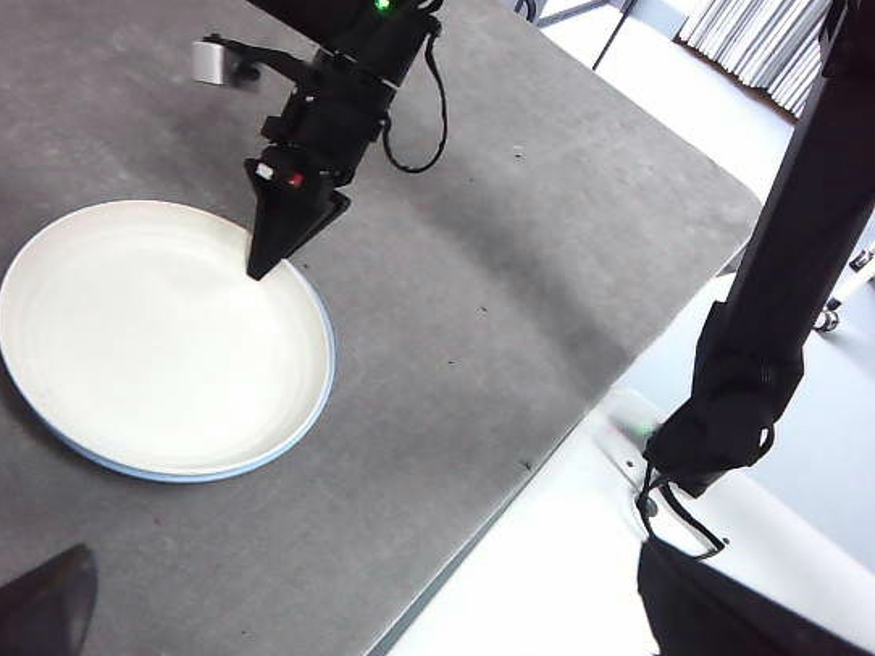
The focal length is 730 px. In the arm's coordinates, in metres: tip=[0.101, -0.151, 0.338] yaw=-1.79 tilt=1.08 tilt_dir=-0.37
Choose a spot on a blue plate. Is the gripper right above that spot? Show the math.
Blue plate: at (322, 361)
Where the gripper would land: below the picture
Gap right in the picture ≈ 0.040 m
Gap up in the picture ≈ 0.311 m
Picture right, in the arm's axes = (cos(yaw), sin(yaw)) = (cos(-1.79), sin(-1.79)) = (-0.217, -0.976)
Picture up, in the arm's axes = (-sin(yaw), cos(yaw)) = (0.976, -0.217)
Move = gap right × picture right + gap up × picture up = 0.040 × (-0.217, -0.976) + 0.311 × (0.976, -0.217) = (0.295, -0.107) m
Goal = tip + move = (0.101, -0.151) + (0.295, -0.107) = (0.396, -0.258) m
Distance to move = √(0.295² + (-0.107)²) = 0.314 m
Lined up (within 0.02 m)? 0.314 ≥ 0.02, so no
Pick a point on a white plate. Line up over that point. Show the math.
White plate: at (157, 338)
Where the gripper would land: below the picture
Gap right in the picture ≈ -0.078 m
Gap up in the picture ≈ 0.305 m
Picture right, in the arm's axes = (cos(yaw), sin(yaw)) = (cos(-1.79), sin(-1.79)) = (-0.217, -0.976)
Picture up, in the arm's axes = (-sin(yaw), cos(yaw)) = (0.976, -0.217)
Move = gap right × picture right + gap up × picture up = -0.078 × (-0.217, -0.976) + 0.305 × (0.976, -0.217) = (0.315, 0.010) m
Goal = tip + move = (0.101, -0.151) + (0.315, 0.010) = (0.416, -0.141) m
Distance to move = √(0.315² + 0.010²) = 0.315 m
Lined up before the move (within 0.02 m)? 0.315 ≥ 0.02, so no
